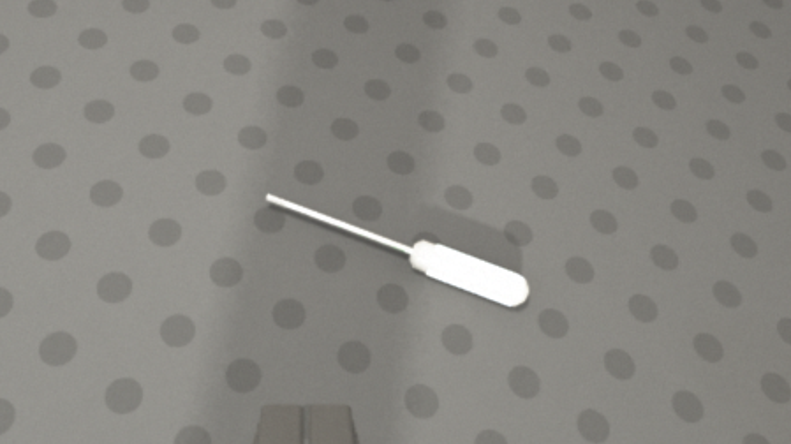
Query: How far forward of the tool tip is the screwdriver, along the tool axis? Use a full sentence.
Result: The along-axis distance from the fingertips to the screwdriver works out to 20.8cm.
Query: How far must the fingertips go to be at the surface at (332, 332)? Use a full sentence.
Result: From the end effector fingertips to the surface at (332, 332) it is 20.2cm.
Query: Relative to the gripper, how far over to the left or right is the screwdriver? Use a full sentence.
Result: The lateral shift required before the jaws line up with the screwdriver is 6.5cm to the right.
